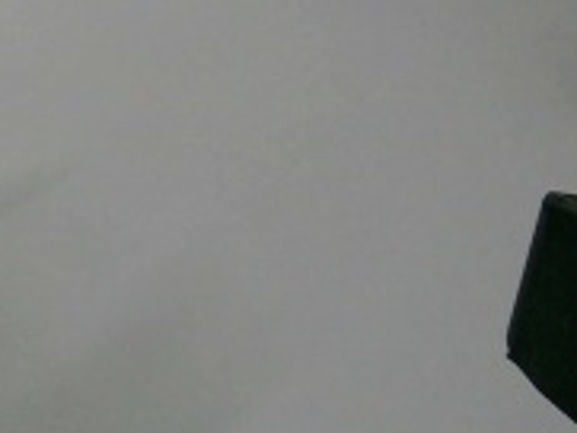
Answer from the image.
<question>Verify: pixel (x=460, y=116) has smaller depth from the camera than pixel (x=125, y=141).</question>
<answer>no</answer>
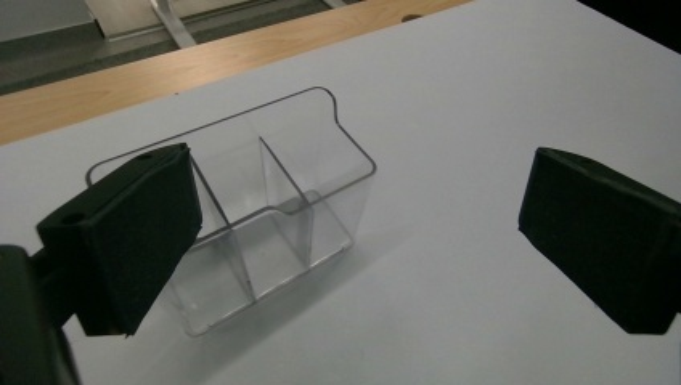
<question>Verify: pixel (x=331, y=170) has smaller depth from the camera than the box at (x=265, y=215).</question>
<answer>no</answer>
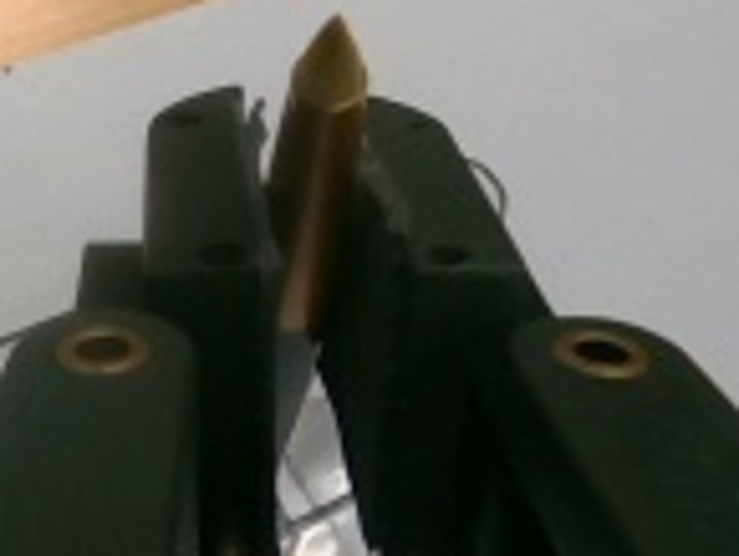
<question>Verify: pixel (x=78, y=28) has smaller depth from the camera than the thin brown stick at (x=318, y=160).</question>
<answer>no</answer>
